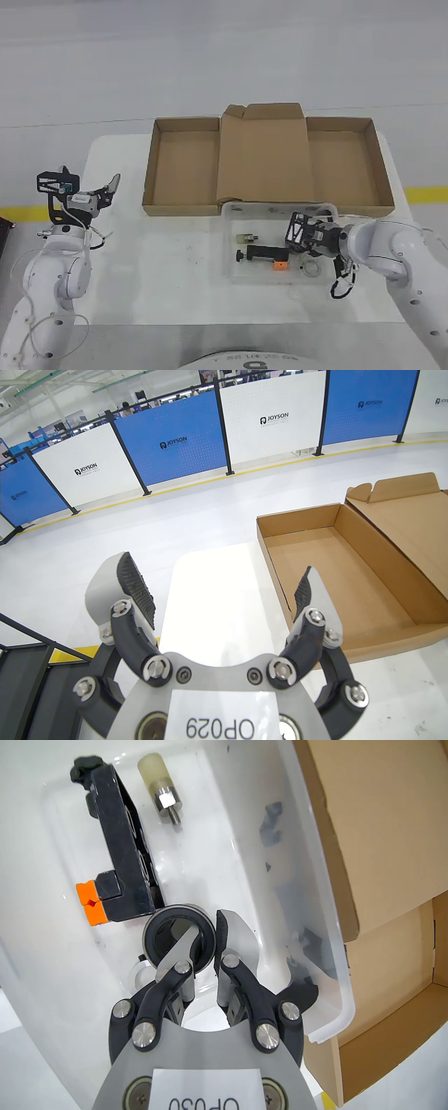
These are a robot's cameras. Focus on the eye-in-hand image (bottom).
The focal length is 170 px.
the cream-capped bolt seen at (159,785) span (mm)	66
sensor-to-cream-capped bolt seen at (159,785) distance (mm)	150
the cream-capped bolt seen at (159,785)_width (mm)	25
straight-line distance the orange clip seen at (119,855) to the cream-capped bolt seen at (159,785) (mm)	92
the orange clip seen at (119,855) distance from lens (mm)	114
